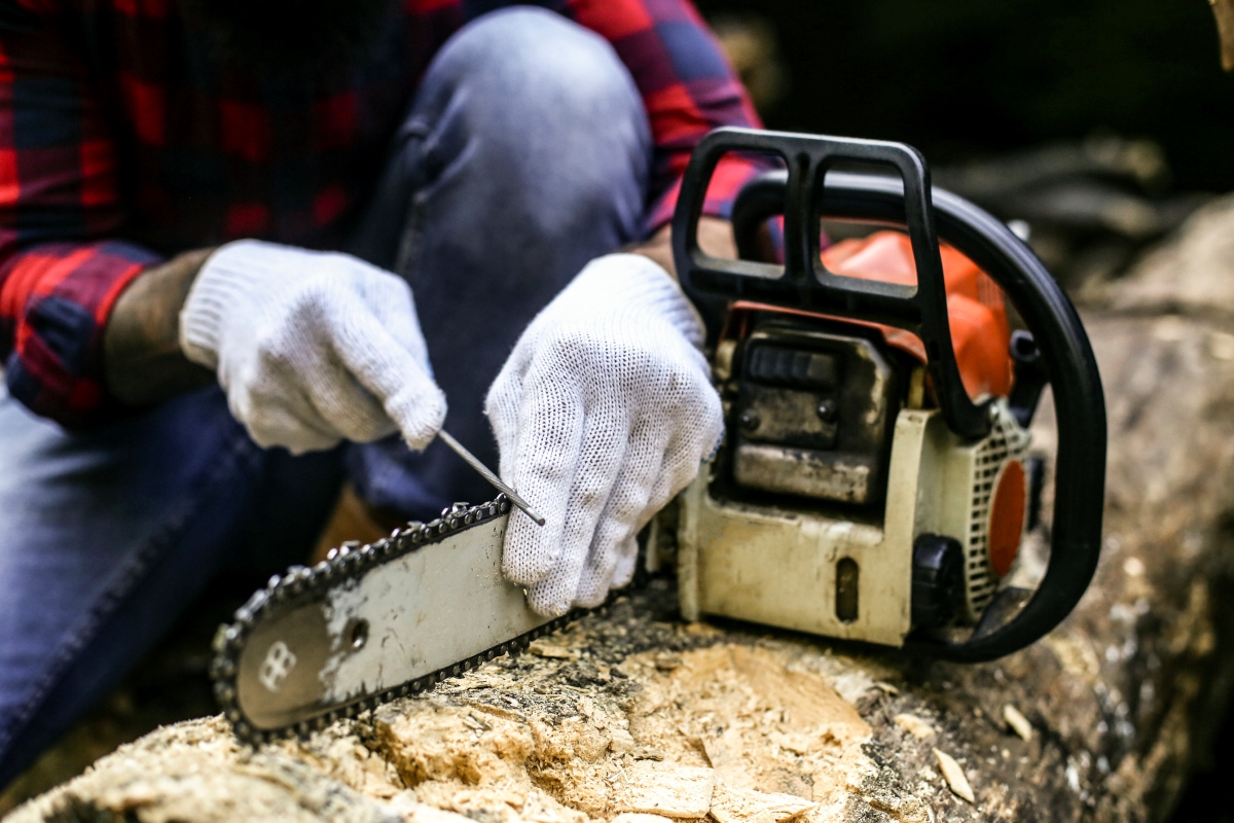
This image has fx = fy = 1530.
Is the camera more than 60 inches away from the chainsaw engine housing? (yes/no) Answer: No.
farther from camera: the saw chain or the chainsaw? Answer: The chainsaw.
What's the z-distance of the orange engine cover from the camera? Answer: 33.7 inches.
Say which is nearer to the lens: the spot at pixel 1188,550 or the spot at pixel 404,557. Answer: The spot at pixel 404,557.
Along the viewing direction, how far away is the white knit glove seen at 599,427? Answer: 30.1 inches.
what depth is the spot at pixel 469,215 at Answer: 37.3 inches.
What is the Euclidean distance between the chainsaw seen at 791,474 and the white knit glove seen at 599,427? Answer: 4.6 inches.
